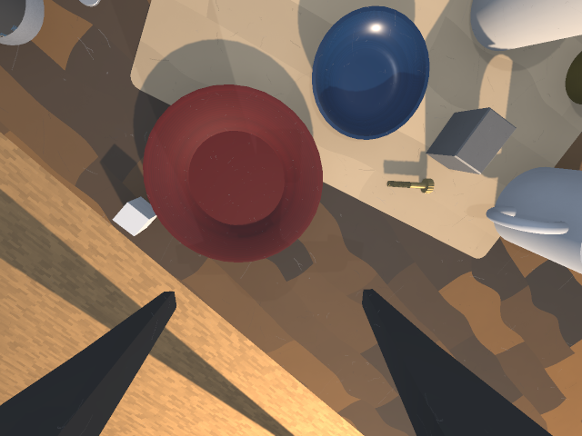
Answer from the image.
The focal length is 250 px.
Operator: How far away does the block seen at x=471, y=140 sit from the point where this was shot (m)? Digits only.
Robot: 0.199
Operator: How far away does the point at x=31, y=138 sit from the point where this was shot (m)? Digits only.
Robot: 0.223
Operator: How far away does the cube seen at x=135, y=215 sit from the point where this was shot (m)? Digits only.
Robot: 0.225
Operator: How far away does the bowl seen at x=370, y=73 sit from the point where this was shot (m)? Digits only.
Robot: 0.216
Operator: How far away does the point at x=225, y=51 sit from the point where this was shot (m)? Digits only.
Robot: 0.209
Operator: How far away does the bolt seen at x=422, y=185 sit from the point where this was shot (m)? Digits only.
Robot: 0.242
